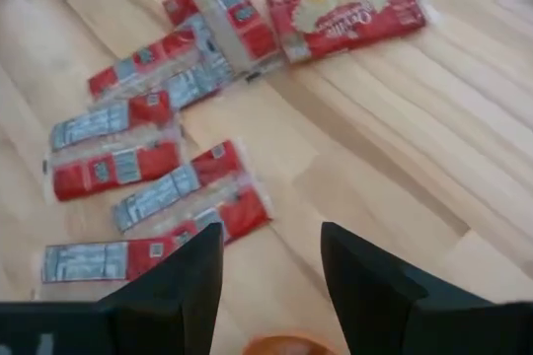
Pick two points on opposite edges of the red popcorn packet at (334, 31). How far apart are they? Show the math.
Actual size ~ 15.4 cm
Endpoints: (276, 31), (413, 31)
Size in the image = 413 - 276 = 137 px
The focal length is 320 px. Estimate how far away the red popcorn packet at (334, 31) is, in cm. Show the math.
Distance = focal length * actual size / size in the image = 320 * 15.4 / 137 = 36.0 cm
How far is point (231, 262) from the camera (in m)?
0.33
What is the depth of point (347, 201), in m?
0.33
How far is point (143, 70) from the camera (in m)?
0.40
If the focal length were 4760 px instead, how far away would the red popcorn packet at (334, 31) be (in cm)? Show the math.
Distance = focal length * actual size / size in the image = 4760 * 15.4 / 137 = 535.1 cm
